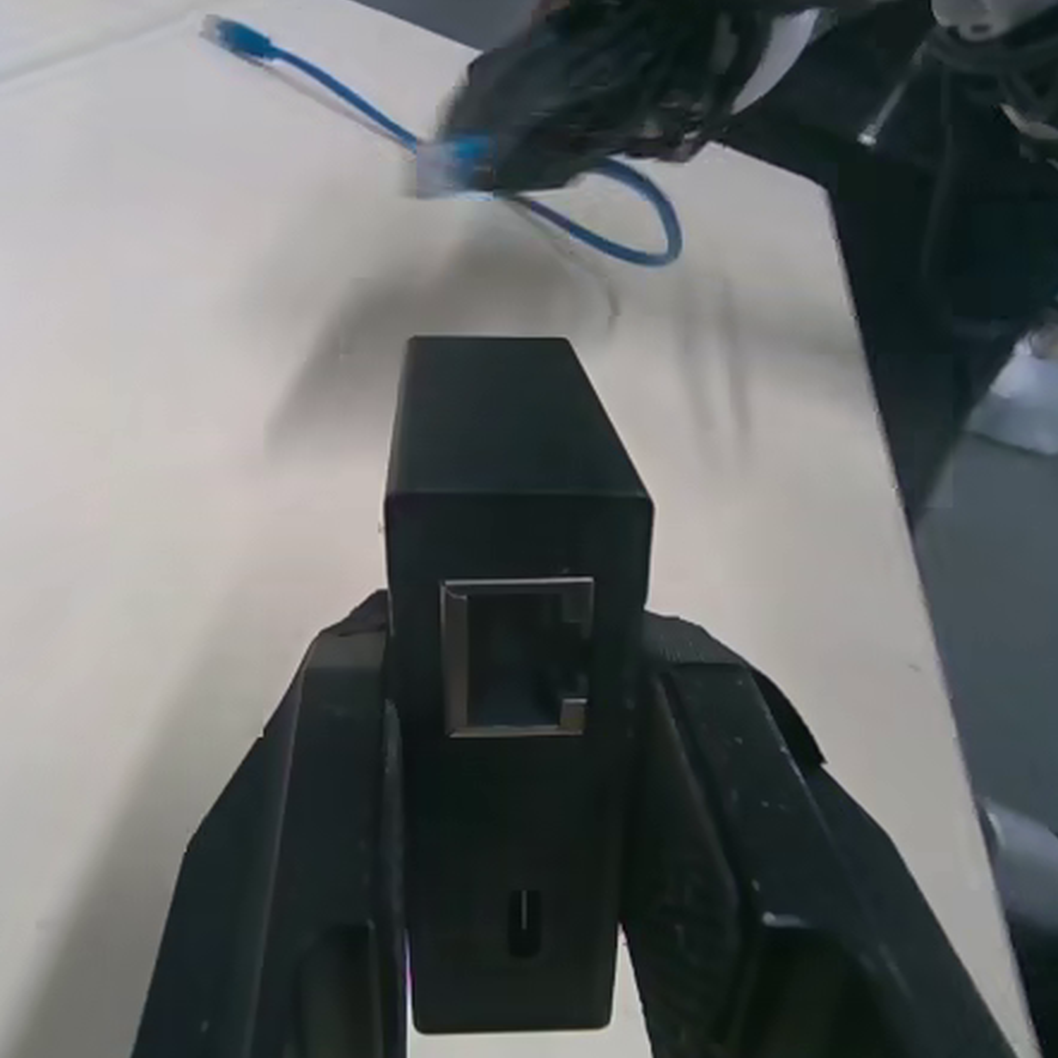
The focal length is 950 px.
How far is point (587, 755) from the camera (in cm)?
7.5
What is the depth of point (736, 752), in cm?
6.8
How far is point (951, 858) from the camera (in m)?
0.208
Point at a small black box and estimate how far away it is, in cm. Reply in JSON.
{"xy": [513, 594], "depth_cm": 7.2}
